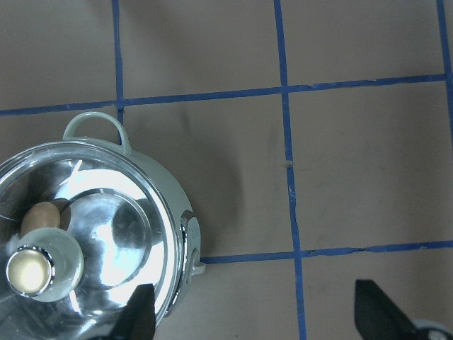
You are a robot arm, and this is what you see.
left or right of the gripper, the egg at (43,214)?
Left
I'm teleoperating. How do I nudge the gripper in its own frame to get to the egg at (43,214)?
24.2 cm left / 2.5 cm down / 24.6 cm forward
